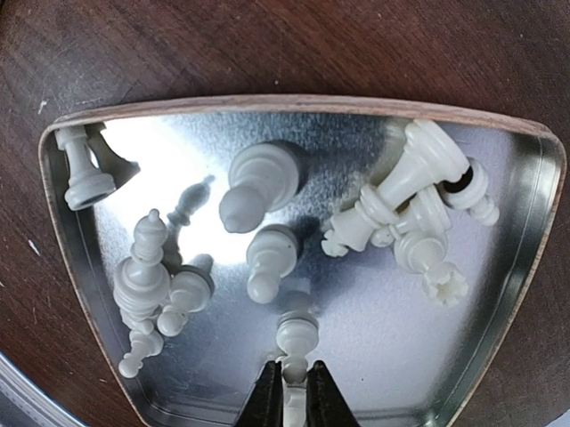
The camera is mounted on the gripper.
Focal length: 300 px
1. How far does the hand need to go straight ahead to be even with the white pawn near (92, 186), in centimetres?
It's 1.2 cm.
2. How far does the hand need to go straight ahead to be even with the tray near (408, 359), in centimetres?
It's 1.5 cm.
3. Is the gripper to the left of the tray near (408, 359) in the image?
yes
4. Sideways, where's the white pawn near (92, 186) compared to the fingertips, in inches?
Something like 2.4 in left.
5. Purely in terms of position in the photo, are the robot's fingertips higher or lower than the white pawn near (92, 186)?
The robot's fingertips are lower in the photo.
